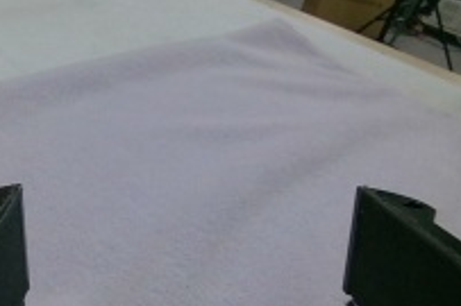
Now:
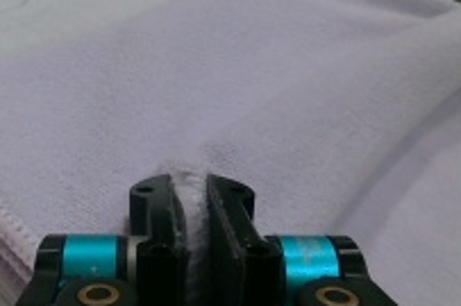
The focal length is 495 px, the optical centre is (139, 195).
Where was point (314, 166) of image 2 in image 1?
out of view
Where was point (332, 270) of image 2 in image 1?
on the gripper
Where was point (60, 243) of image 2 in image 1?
on the gripper
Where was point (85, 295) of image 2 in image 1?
on the gripper
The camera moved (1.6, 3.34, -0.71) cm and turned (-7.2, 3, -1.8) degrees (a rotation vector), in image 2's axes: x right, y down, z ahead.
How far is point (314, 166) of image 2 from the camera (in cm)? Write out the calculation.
Match in image 1: out of view, so can't triangulate
Estimated depth ≈ 16.9 cm
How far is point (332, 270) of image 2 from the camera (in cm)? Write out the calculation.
Match in image 1: it moves with the camera, so can't triangulate
Estimated depth ≈ 7.9 cm
